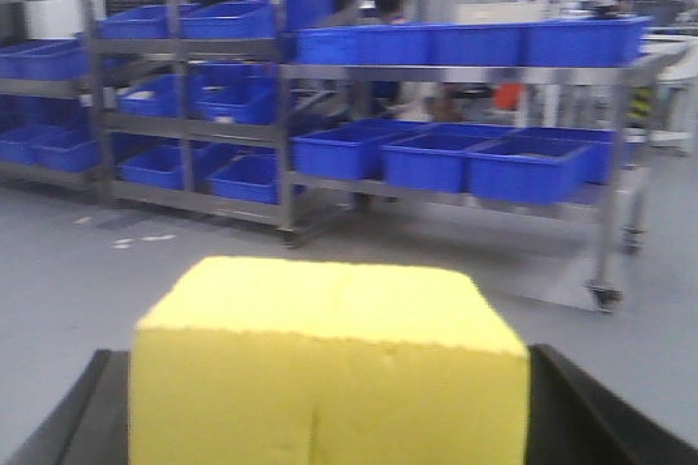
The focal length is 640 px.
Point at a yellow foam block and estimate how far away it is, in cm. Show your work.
Location: (329, 395)
Opposite edges: (129, 403), (527, 403)
Span in the image = 527 - 129 = 398 px
Actual span ≈ 5.1 cm
Depth = focal length · actual span / span in the image = 640 · 5.1 / 398 = 8.2 cm
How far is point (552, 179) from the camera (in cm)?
213.7
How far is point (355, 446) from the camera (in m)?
0.082
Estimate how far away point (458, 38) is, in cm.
228.2
